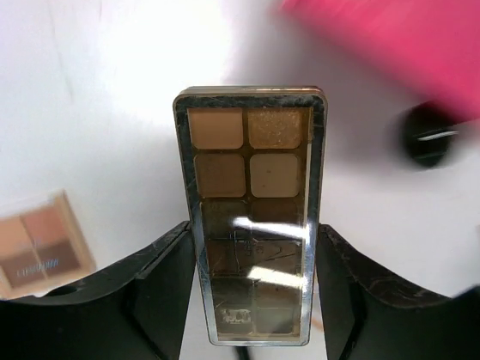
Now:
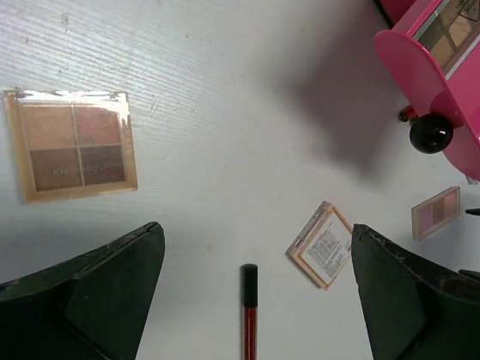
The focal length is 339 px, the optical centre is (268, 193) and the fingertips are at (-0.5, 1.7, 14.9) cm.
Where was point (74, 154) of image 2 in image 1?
[31, 255]
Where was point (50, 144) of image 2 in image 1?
[9, 252]
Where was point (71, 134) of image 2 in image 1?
[25, 239]
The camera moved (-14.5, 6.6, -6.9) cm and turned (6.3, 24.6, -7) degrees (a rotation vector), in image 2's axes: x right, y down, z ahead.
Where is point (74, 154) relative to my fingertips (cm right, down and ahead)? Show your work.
In image 1: (31, 255)
Lens distortion: small
With the camera's turn undone = (31, 255) rotated by (-6.3, -24.6, 7) degrees = (-342, 286)
Parallax in x = -342 − 74 = -416 px
Pixels from centre = -342 − 268 = -610 px
Depth = (focal length × move right − pixels from centre × move ahead) / parallax = (339 × (-14.5) − (-610) × (-6.9)) / (-416) = (-4915.5 − 4209) / (-416) = -9124.5 / (-416) = 21.9 cm
Right of the camera ≈ -12.7 cm
Down from the camera ≈ -2.5 cm
From the fingertips = (right, down, depth) − fingertips = (-12.7, -2.5, 21.9) − (-0.5, 1.7, 14.9) = (-12.2, -4.2, 7.0) cm
If I closed now, would that point be between the fingertips? no
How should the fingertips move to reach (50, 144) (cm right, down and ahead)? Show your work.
In image 1: (9, 252)
Lens distortion: small
With the camera's turn undone = (9, 252) rotated by (-6.3, -24.6, 7) degrees = (-403, 279)
Parallax in x = -403 − 50 = -453 px
Pixels from centre = -403 − 268 = -671 px
Depth = (focal length × move right − pixels from centre × move ahead) / parallax = (339 × (-14.5) − (-671) × (-6.9)) / (-453) = (-4915.5 − 4629.9) / (-453) = -9545.4 / (-453) = 21.1 cm
Right of the camera ≈ -13.8 cm
Down from the camera ≈ -3.1 cm
From the fingertips = (right, down, depth) − fingertips = (-13.8, -3.1, 21.1) − (-0.5, 1.7, 14.9) = (-13.3, -4.8, 6.2) cm
If I closed now, would that point be between the fingertips? no
